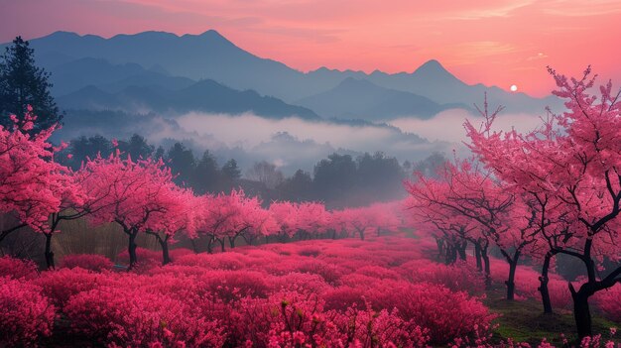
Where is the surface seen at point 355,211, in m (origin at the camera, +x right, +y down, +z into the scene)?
(8.27, 6.90, 75.25)

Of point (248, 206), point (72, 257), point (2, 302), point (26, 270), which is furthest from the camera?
point (248, 206)

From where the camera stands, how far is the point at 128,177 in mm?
21938

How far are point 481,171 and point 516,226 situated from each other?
10.1 ft

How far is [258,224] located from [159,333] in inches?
1423

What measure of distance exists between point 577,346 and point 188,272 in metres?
14.1

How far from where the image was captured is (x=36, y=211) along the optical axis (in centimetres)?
1502

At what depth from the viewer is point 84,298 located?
9383 mm

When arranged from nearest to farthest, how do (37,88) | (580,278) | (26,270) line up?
1. (26,270)
2. (580,278)
3. (37,88)

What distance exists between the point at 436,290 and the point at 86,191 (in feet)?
60.0

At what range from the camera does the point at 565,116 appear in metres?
9.86

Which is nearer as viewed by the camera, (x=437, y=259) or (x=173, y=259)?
(x=173, y=259)

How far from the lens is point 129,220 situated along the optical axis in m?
22.7

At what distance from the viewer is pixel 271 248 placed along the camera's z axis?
124 ft

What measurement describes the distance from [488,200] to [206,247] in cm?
2879

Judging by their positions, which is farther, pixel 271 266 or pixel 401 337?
pixel 271 266

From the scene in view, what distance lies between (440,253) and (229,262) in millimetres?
25184

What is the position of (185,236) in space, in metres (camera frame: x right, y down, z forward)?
(-12.18, 6.06, 39.88)

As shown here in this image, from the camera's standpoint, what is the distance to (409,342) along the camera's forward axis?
8.03m

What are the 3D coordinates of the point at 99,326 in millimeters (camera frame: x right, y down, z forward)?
(-4649, 3369, 9062)

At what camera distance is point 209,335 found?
7707 mm

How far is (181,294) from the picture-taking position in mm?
11461

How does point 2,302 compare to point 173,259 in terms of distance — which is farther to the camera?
point 173,259
